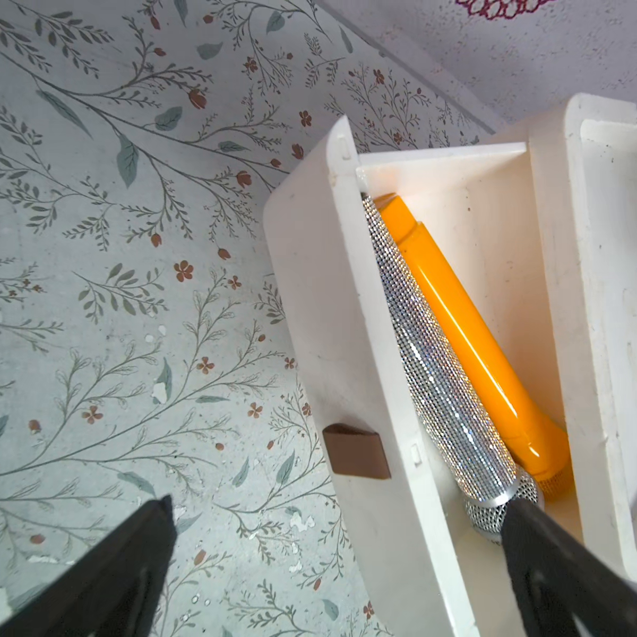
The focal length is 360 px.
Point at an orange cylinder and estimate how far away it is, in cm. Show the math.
Pixel: (536, 441)
Edges: (375, 204), (567, 486)
Size in pixels = √((567 - 375)² + (486 - 204)²) = 341 px
Real size ≈ 22.0 cm
Depth = focal length · real size / size in pixels = 360 · 22.0 / 341 = 23.2 cm
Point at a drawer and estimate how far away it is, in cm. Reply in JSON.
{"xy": [568, 215], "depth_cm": 19.6}
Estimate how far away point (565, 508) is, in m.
0.236
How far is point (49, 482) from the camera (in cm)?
24.5
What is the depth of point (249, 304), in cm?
33.8
